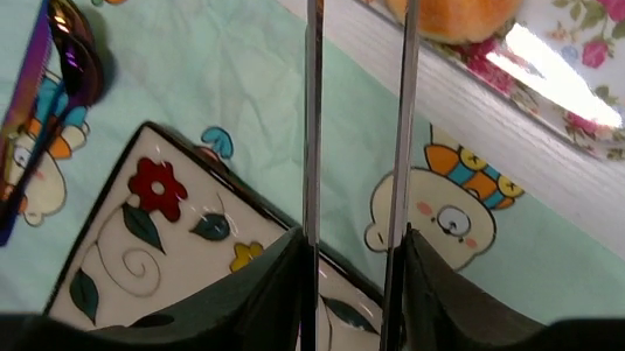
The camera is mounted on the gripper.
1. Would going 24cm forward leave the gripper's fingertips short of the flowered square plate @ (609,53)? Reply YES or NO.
NO
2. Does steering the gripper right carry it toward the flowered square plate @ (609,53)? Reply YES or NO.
YES
